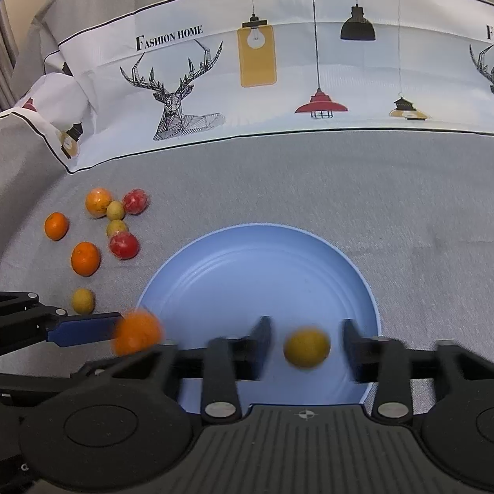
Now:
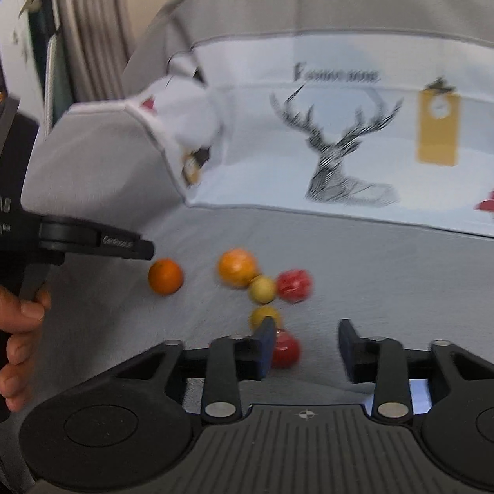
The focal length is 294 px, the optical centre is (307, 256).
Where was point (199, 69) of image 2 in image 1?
[65, 62]
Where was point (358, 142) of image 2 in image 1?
[192, 85]
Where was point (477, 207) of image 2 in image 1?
[298, 110]
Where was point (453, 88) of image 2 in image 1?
[265, 21]
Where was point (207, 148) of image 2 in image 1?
[79, 125]
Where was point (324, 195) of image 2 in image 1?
[167, 134]
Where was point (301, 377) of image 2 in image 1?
[141, 262]
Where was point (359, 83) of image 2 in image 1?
[188, 38]
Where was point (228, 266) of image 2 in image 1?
[91, 201]
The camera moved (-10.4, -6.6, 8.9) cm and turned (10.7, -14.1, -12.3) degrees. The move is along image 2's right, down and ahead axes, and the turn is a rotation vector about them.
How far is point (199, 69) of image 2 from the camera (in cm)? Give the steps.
In image 1: (65, 62)
Lens distortion: too large to triangulate
Estimated depth ≈ 39.6 cm
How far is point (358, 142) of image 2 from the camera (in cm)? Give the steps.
In image 1: (192, 85)
Lens distortion: too large to triangulate
Estimated depth ≈ 40.8 cm
